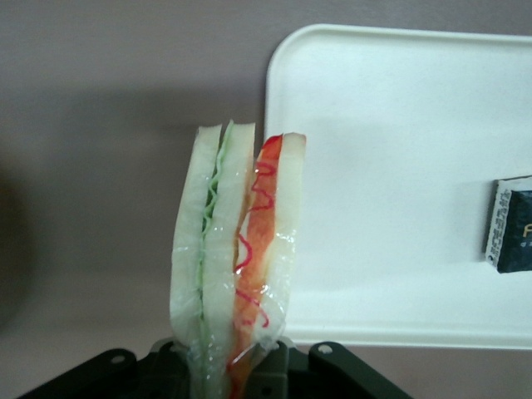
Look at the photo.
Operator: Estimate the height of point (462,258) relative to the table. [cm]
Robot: 0.0 centimetres
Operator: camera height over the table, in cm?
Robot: 24.2 centimetres
